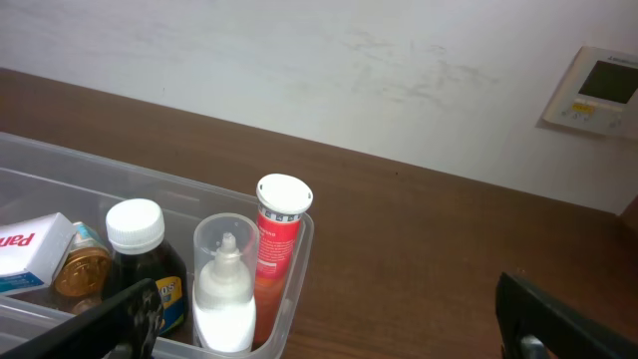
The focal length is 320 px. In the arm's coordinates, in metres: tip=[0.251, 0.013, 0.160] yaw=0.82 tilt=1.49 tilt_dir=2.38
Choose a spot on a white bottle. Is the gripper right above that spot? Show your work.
White bottle: pixel (225, 289)
Going straight down, the gripper lands: below the image
Offset right in the image: about -0.034 m
Offset up in the image: about 0.050 m
Image right, in the arm's axes = (cos(yaw), sin(yaw)) = (cos(0.82), sin(0.82)) = (0.682, 0.731)
Image up, in the arm's axes = (-sin(yaw), cos(yaw)) = (-0.731, 0.682)
Move = offset right * image right + offset up * image up = -0.034 * (0.682, 0.731) + 0.050 * (-0.731, 0.682) = (-0.060, 0.009) m
Target = tip + move = (0.251, 0.013) + (-0.060, 0.009) = (0.191, 0.022) m
Length of the move = sqrt((-0.060)^2 + 0.009^2) = 0.061 m
Lined up (within 0.02 m)? 0.061 >= 0.02, so no
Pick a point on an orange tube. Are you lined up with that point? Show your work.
Orange tube: pixel (279, 238)
Going straight down, the gripper lands: below the image
Offset right in the image: about -0.012 m
Offset up in the image: about 0.092 m
Image right, in the arm's axes = (cos(yaw), sin(yaw)) = (cos(0.82), sin(0.82)) = (0.682, 0.731)
Image up, in the arm's axes = (-sin(yaw), cos(yaw)) = (-0.731, 0.682)
Move = offset right * image right + offset up * image up = -0.012 * (0.682, 0.731) + 0.092 * (-0.731, 0.682) = (-0.075, 0.054) m
Target = tip + move = (0.251, 0.013) + (-0.075, 0.054) = (0.176, 0.067) m
Length of the move = sqrt((-0.075)^2 + 0.054^2) = 0.092 m
Lined up (within 0.02 m)? 0.092 >= 0.02, so no
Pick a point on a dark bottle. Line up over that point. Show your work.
Dark bottle: pixel (140, 262)
Going straight down, the gripper lands: below the image
Offset right in the image: about -0.093 m
Offset up in the image: about 0.080 m
Image right, in the arm's axes = (cos(yaw), sin(yaw)) = (cos(0.82), sin(0.82)) = (0.682, 0.731)
Image up, in the arm's axes = (-sin(yaw), cos(yaw)) = (-0.731, 0.682)
Move = offset right * image right + offset up * image up = -0.093 * (0.682, 0.731) + 0.080 * (-0.731, 0.682) = (-0.122, -0.013) m
Target = tip + move = (0.251, 0.013) + (-0.122, -0.013) = (0.129, 0.000) m
Length of the move = sqrt((-0.122)^2 + (-0.013)^2) = 0.123 m
Lined up before moving (within 0.02 m)? 0.123 >= 0.02, so no
